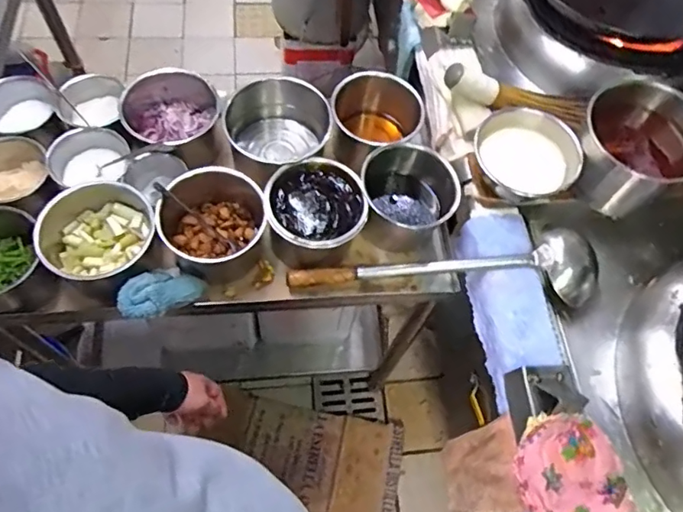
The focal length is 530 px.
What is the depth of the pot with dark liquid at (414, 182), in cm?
87.4
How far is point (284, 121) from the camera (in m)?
0.85
